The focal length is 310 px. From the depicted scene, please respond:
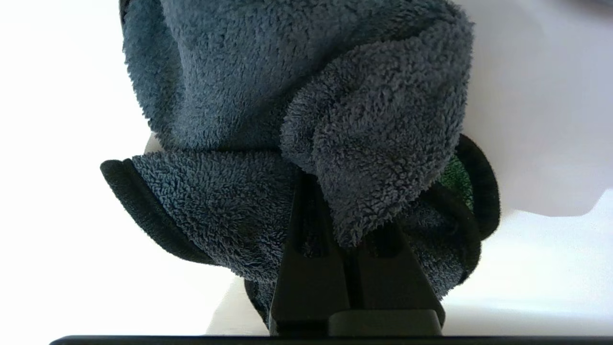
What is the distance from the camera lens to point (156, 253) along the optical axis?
0.584 feet

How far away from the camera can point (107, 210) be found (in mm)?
165

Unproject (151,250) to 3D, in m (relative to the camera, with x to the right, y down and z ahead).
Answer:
(-0.089, 0.042, 0.177)

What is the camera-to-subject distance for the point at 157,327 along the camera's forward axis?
19.8 centimetres

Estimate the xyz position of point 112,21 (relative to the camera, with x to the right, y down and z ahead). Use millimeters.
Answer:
(-83, -66, 130)

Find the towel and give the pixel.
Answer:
(297, 119)

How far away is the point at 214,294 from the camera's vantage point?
0.19 metres

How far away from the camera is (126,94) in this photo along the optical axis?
0.14 m

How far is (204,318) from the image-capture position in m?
0.20

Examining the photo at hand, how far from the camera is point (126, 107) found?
0.474 feet

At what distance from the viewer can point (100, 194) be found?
0.530 feet
